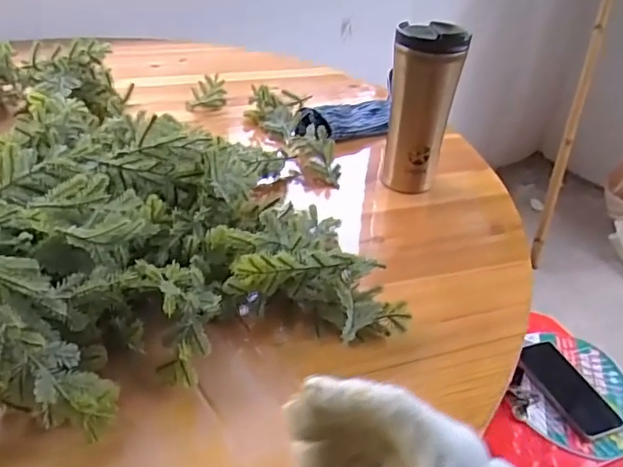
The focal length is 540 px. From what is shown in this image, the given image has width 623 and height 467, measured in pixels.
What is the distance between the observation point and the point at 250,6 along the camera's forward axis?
5.495ft

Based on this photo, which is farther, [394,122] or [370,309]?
[394,122]

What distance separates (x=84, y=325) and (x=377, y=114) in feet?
2.01

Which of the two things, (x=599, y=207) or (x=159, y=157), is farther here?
(x=599, y=207)

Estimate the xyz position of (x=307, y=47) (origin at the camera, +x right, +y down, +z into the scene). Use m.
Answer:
(-0.012, -0.592, 1.712)

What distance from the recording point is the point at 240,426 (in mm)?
381

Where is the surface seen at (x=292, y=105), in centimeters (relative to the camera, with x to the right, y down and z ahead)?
(-3.1, -21.2, 88.9)

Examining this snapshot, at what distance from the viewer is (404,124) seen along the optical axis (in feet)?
2.15

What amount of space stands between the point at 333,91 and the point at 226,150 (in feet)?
1.88

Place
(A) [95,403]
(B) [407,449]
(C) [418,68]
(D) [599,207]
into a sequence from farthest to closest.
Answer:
(D) [599,207]
(C) [418,68]
(A) [95,403]
(B) [407,449]

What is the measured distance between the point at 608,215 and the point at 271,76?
5.672 ft

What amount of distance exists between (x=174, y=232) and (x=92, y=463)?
0.20m

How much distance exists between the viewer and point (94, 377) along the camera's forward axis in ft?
1.21

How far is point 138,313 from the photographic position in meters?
0.42

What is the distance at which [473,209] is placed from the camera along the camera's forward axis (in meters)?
0.65

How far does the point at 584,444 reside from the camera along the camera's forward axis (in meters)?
0.74

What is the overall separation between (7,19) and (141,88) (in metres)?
0.90

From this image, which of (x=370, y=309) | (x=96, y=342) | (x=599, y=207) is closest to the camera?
(x=96, y=342)

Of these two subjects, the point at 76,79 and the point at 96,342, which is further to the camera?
the point at 76,79

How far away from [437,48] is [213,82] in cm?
45.4

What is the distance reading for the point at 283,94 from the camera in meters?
0.90

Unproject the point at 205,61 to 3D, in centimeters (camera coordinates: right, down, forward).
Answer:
(-22.4, -36.1, 113.2)

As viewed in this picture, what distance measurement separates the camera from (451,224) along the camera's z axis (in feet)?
2.18
